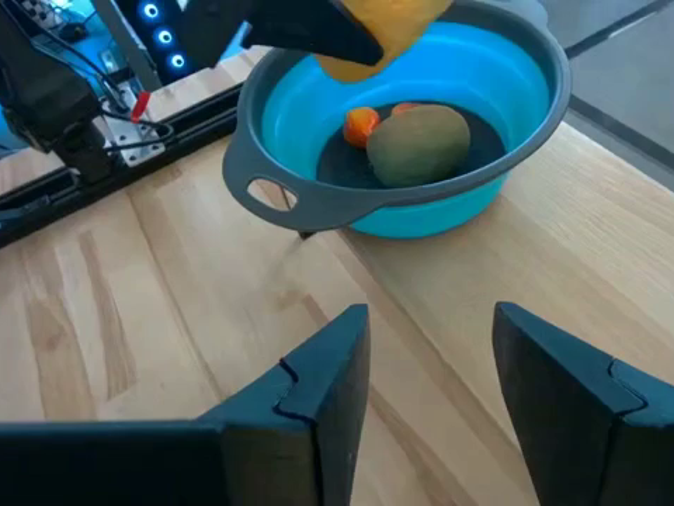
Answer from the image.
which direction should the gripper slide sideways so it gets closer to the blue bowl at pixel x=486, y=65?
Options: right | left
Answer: right
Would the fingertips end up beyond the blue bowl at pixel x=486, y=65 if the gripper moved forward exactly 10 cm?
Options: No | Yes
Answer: No
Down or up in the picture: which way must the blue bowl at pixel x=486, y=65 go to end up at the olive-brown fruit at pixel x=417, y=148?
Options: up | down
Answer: down
